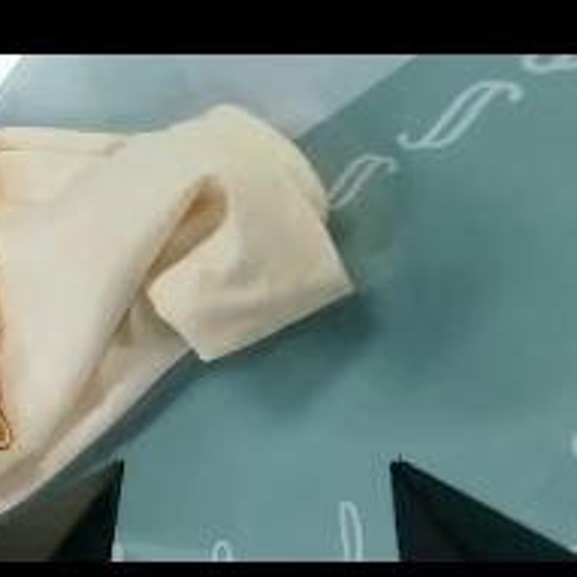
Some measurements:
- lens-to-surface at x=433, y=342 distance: 20.4 cm
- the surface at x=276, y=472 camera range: 25.0 cm
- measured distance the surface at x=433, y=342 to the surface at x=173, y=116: 11.7 cm
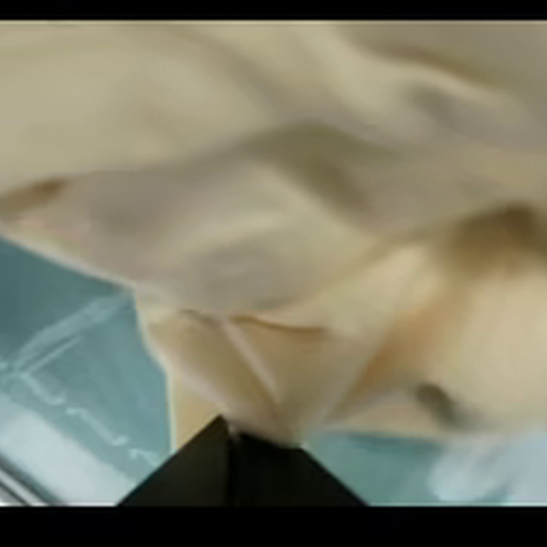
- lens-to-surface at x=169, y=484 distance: 13.5 cm
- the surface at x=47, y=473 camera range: 34.1 cm
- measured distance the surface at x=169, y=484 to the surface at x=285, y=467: 2.7 cm
